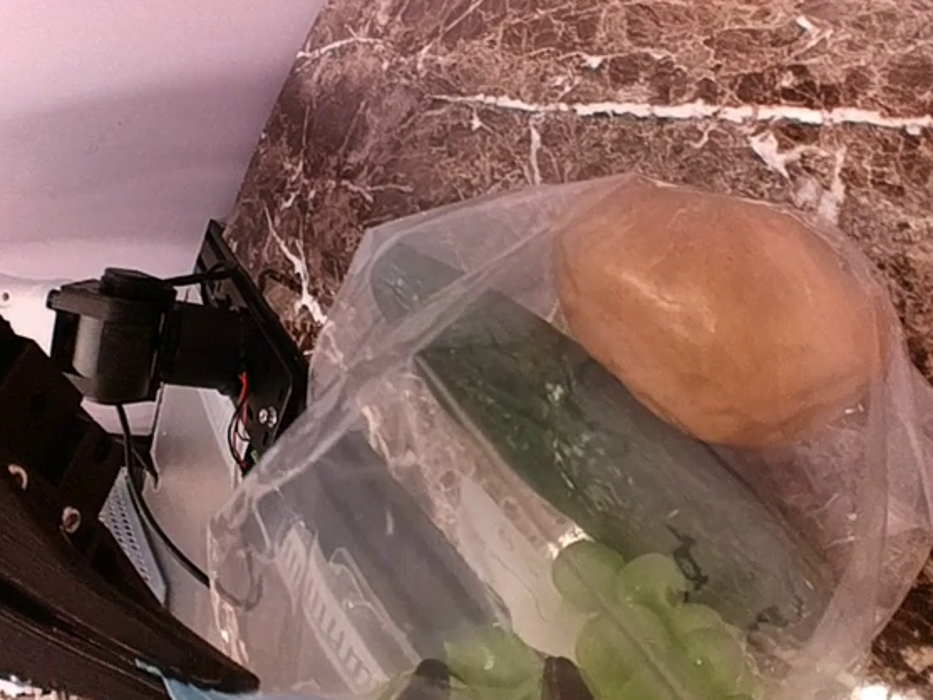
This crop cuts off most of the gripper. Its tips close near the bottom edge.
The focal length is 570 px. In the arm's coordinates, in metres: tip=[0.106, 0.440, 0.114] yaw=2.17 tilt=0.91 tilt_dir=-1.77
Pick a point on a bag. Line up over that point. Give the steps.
Bag: pixel (706, 615)
Spot straight below the gripper: (497, 682)
Gap right in the image ≈ 0.007 m
Gap up in the image ≈ -0.005 m (as if seen from straight overhead; perspective puts the point's pixel above the landing spot)
Image right, in the arm's axes = (cos(yaw), sin(yaw)) = (cos(2.17), sin(2.17)) = (-0.564, 0.826)
Image up, in the arm's axes = (-sin(yaw), cos(yaw)) = (-0.826, -0.564)
Move = gap right × image right + gap up × image up = 0.007 × (-0.564, 0.826) + (-0.005) × (-0.826, -0.564) = (0.000, 0.009) m
New position = tip + move = (0.106, 0.440) + (0.000, 0.009) = (0.106, 0.449) m
Distance to move = √(0.000² + 0.009²) = 0.009 m
Lined up before the move (within 0.02 m)? 0.009 < 0.02, so yes
